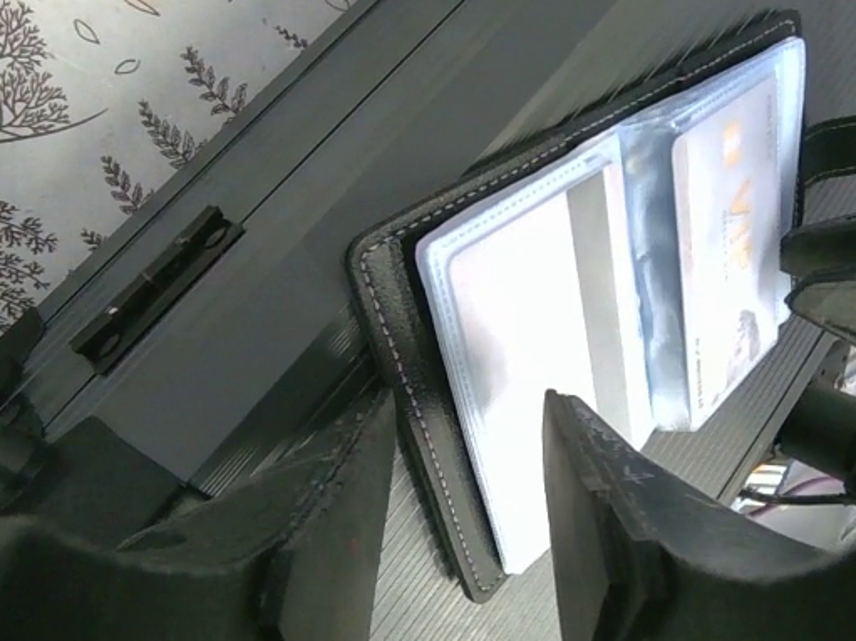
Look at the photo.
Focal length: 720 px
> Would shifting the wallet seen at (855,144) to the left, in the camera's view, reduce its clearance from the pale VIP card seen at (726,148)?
Yes.
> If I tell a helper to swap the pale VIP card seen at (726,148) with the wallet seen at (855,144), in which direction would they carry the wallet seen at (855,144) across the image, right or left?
Left.
